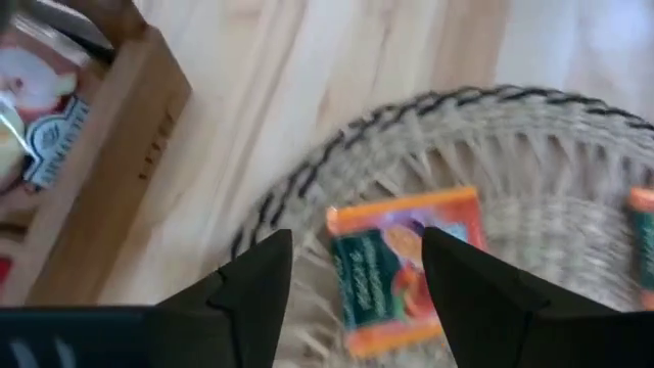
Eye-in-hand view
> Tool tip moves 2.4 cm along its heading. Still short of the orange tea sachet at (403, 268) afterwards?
yes
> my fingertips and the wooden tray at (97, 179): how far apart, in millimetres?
95 mm
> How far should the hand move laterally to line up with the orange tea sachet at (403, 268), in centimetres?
2.4 cm to the right
